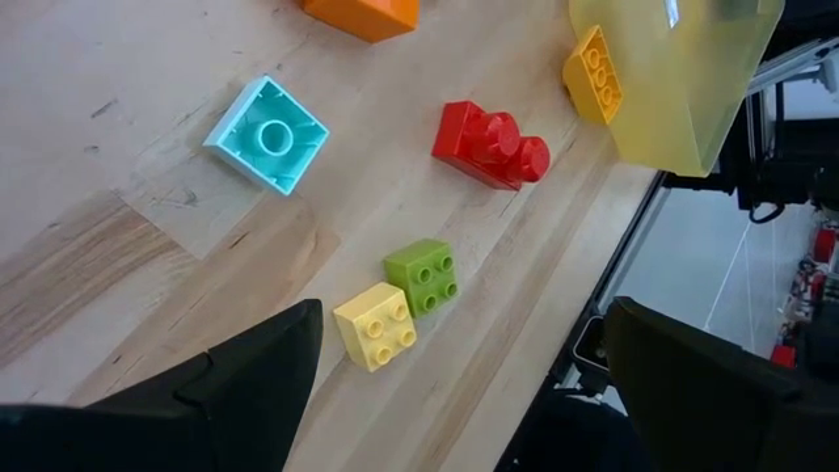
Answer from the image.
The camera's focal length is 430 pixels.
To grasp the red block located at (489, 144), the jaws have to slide right.
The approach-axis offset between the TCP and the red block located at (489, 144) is 5 in.
